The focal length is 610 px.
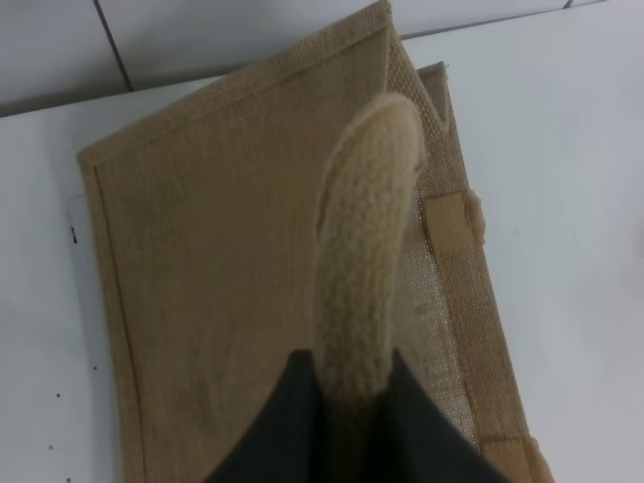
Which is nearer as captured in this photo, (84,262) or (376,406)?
(376,406)

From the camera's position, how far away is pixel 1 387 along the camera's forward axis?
1.187ft

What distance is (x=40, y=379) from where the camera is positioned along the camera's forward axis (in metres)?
0.366

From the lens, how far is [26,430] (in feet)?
1.177

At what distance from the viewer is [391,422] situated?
0.304ft

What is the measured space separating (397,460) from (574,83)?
39.4 centimetres

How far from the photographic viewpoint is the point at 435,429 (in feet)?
0.296

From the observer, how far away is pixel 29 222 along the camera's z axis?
0.383m

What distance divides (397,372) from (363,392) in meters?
0.012

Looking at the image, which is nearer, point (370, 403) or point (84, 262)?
point (370, 403)

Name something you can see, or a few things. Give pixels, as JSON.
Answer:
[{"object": "bag", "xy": [222, 283]}]

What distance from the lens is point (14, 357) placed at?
366 millimetres

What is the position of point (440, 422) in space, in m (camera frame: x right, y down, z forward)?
(0.017, 0.027, 0.092)

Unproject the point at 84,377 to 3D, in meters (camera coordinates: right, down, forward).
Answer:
(-0.146, 0.079, 0.369)

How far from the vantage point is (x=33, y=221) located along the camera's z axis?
1.260 ft

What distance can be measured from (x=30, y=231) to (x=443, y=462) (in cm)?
36.3
